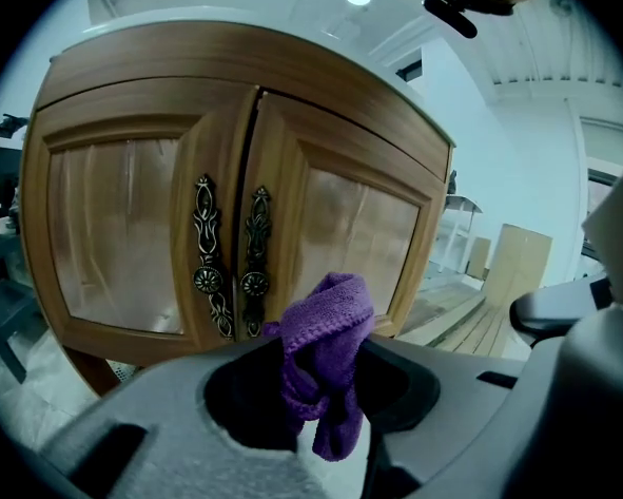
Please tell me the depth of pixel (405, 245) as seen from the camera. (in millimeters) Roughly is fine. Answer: 207 millimeters
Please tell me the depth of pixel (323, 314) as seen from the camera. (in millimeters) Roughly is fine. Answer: 71 millimeters
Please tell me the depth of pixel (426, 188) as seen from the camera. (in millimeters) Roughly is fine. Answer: 183 millimeters
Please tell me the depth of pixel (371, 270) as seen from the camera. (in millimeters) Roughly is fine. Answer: 194 millimeters
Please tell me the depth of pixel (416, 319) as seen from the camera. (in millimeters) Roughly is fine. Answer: 633 millimeters
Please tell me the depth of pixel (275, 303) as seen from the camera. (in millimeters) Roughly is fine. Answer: 149 millimeters
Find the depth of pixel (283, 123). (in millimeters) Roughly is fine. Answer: 107 millimeters
